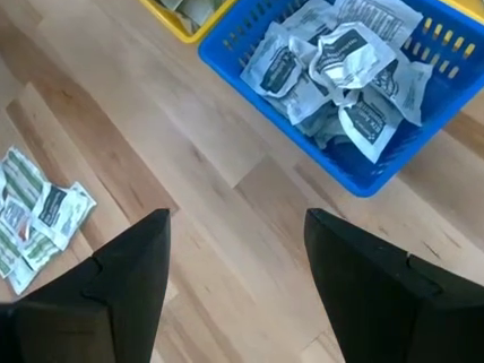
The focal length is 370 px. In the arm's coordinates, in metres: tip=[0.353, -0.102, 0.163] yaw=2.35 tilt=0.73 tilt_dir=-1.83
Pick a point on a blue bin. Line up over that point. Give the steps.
Blue bin: pixel (371, 63)
Spot straight below the gripper: (321, 239)
Gap right in the image ~ 0.043 m
Gap up in the image ~ 0.099 m
Image right, in the arm's axes = (cos(yaw), sin(yaw)) = (cos(2.35), sin(2.35)) = (-0.703, 0.711)
Image up, in the arm's axes = (-sin(yaw), cos(yaw)) = (-0.711, -0.703)
Move = gap right * image right + gap up * image up = 0.043 * (-0.703, 0.711) + 0.099 * (-0.711, -0.703) = (-0.101, -0.039) m
Goal = tip + move = (0.353, -0.102) + (-0.101, -0.039) = (0.252, -0.141) m
Distance to move = sqrt((-0.101)**2 + (-0.039)**2) = 0.108 m
Lined up to begin with (within 0.02 m)? 0.108 >= 0.02, so no
